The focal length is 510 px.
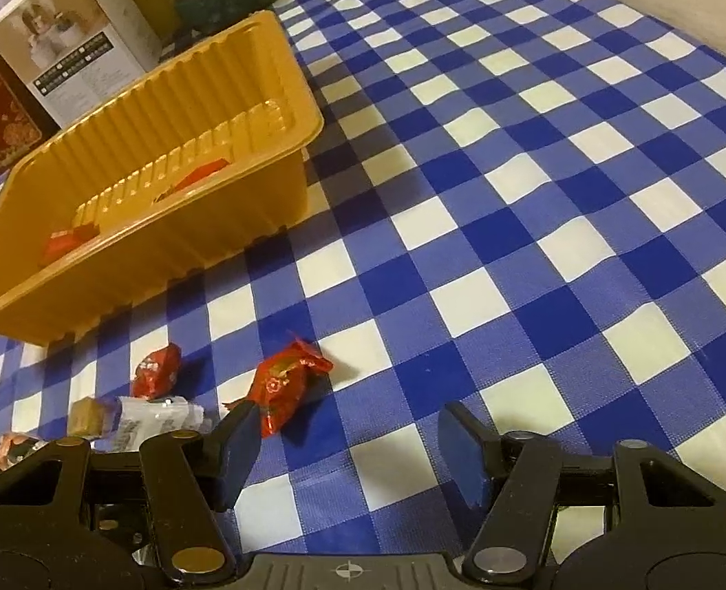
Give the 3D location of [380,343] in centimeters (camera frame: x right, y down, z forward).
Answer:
(0.7, 2.1, 22.1)

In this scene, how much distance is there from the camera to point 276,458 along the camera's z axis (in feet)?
0.667

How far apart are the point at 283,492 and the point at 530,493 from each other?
141 mm

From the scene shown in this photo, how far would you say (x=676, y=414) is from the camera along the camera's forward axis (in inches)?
6.23

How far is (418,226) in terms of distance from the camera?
25.5cm

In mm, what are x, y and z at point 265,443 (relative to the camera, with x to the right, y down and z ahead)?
(-41, 63, 209)

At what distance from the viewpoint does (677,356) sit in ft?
0.560

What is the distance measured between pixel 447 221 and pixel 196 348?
5.62 inches

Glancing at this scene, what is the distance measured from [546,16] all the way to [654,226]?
23.1cm

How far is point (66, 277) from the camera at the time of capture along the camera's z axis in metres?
0.252

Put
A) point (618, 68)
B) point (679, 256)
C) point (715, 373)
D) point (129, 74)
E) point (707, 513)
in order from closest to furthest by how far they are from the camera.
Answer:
point (707, 513)
point (715, 373)
point (679, 256)
point (618, 68)
point (129, 74)

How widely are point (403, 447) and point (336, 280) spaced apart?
0.308 feet

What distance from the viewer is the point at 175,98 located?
1.218 feet

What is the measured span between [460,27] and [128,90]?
0.894 feet

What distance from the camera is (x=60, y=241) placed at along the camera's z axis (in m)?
0.322

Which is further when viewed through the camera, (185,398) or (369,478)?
(185,398)

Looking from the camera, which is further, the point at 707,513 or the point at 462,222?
the point at 462,222

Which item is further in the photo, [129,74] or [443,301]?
[129,74]

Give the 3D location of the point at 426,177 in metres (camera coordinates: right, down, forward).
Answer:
(0.035, -0.064, 0.275)

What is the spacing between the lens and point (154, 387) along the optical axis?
0.226 meters

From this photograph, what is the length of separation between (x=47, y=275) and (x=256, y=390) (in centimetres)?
13.6

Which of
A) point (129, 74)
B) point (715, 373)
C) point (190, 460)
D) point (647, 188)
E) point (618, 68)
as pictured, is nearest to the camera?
point (190, 460)

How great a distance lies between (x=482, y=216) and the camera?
0.804 ft
